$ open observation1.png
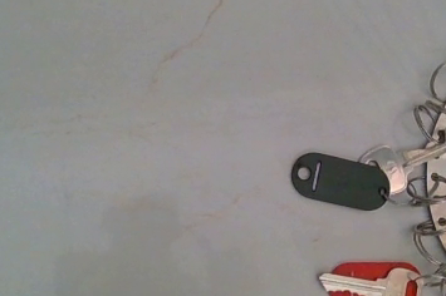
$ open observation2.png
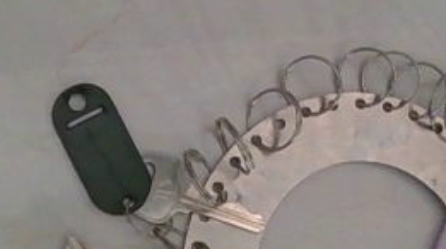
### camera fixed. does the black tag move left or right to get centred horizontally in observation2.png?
right

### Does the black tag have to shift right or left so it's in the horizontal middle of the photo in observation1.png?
left

